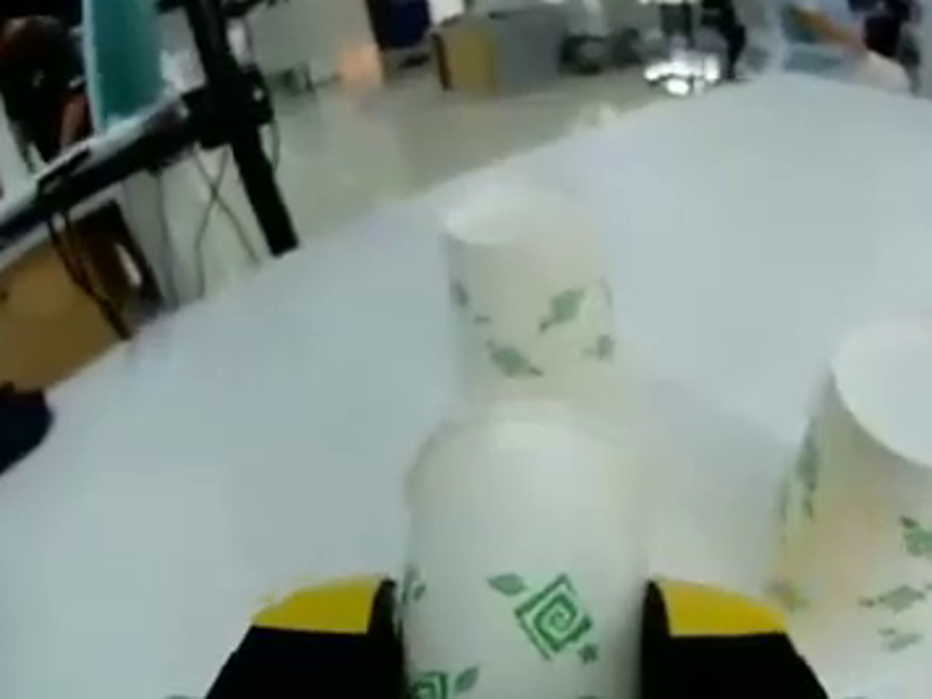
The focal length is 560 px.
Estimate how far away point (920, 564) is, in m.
0.093
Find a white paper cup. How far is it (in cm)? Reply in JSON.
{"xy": [527, 276], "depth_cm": 17.8}
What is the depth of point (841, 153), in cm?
43.2
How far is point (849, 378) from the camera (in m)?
0.109
